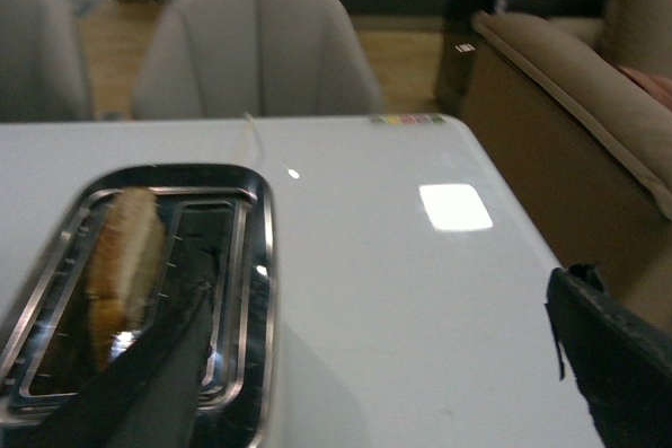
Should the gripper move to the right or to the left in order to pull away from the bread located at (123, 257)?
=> Right
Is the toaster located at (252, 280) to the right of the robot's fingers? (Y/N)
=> N
